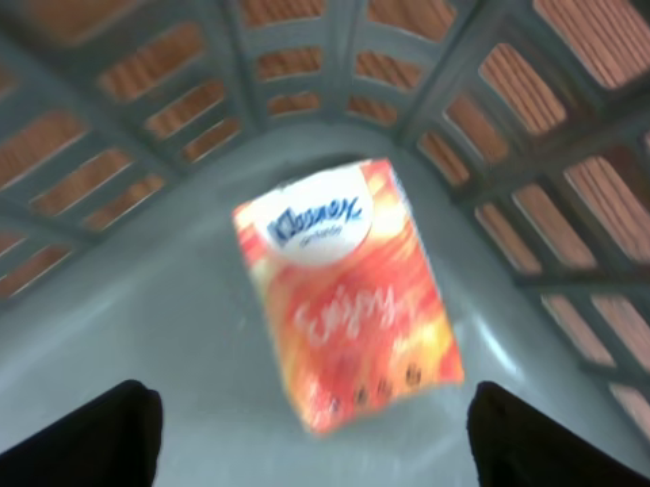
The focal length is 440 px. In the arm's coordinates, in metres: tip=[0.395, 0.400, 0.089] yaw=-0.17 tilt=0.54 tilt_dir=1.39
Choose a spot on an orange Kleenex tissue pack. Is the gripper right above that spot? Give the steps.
Orange Kleenex tissue pack: at (359, 326)
Going straight down, the gripper lands at: (307, 366)
Gap right in the picture ~ 0.016 m
Gap up in the picture ~ 0.013 m
Picture right, in the arm's axes = (cos(yaw), sin(yaw)) = (cos(-0.17), sin(-0.17)) = (0.986, -0.169)
Picture up, in the arm's axes = (-sin(yaw), cos(yaw)) = (0.169, 0.986)
Move = gap right * picture right + gap up * picture up = 0.016 * (0.986, -0.169) + 0.013 * (0.169, 0.986) = (0.018, 0.010) m
Goal = tip + move = (0.395, 0.400) + (0.018, 0.010) = (0.413, 0.410) m
Distance to move = sqrt(0.018**2 + 0.010**2) = 0.021 m
Lined up (within 0.02 m)? 0.021 >= 0.02, so no
